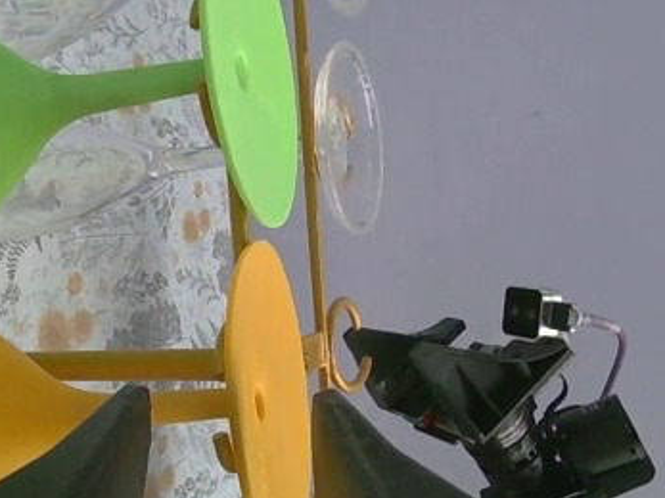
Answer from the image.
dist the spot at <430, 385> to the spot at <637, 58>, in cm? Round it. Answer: Around 55 centimetres.
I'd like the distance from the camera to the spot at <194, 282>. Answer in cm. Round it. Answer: Somewhere near 87 centimetres.
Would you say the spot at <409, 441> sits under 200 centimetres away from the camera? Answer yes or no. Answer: yes
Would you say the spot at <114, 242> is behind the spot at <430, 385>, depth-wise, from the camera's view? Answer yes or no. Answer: yes
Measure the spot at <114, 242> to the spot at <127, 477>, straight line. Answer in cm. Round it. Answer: approx 63 centimetres
